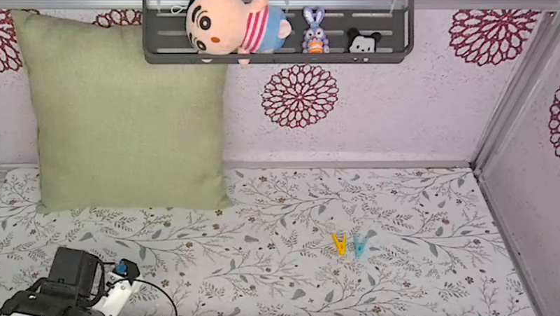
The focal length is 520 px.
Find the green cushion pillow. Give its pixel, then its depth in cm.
(131, 117), 100.0 cm
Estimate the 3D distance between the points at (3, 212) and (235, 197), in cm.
52.4
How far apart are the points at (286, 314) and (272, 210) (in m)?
0.263
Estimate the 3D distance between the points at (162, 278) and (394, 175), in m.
0.607
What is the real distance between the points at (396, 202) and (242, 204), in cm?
35.0
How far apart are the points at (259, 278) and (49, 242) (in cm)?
45.0
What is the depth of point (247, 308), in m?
1.007
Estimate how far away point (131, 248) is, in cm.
109.4
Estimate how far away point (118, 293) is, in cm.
79.8
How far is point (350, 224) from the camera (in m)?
1.139
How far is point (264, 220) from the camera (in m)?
1.142
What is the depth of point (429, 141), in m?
1.251
